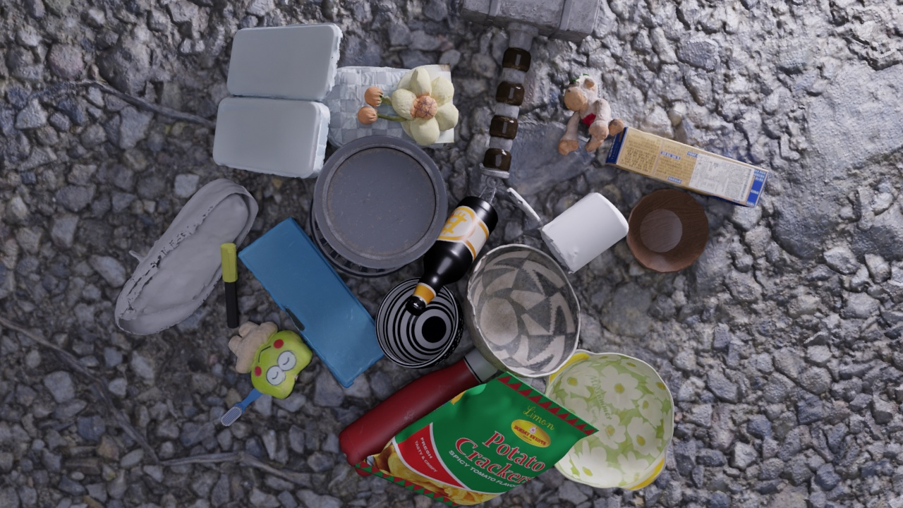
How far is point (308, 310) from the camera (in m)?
0.86
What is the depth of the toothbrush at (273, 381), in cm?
90.0
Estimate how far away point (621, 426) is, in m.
0.88
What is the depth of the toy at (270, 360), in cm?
87.7
